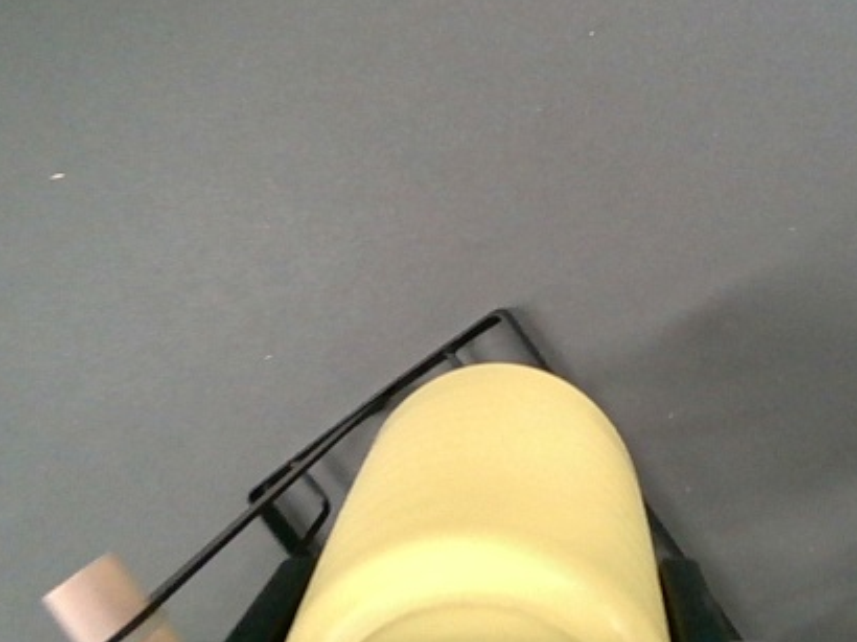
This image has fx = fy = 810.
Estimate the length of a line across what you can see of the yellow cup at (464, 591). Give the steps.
Actual size ≈ 5.1 cm
Edges: (310, 591), (659, 591)
Size in pixels = 659 − 310 = 349 px
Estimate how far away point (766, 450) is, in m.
0.314
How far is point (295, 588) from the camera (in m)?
0.144
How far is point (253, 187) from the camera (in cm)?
32.1
